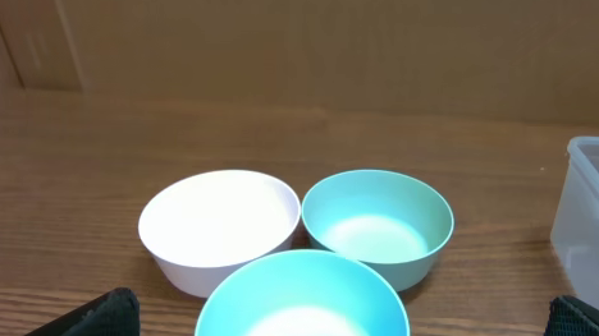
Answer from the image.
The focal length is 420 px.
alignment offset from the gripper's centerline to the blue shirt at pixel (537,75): Not visible.
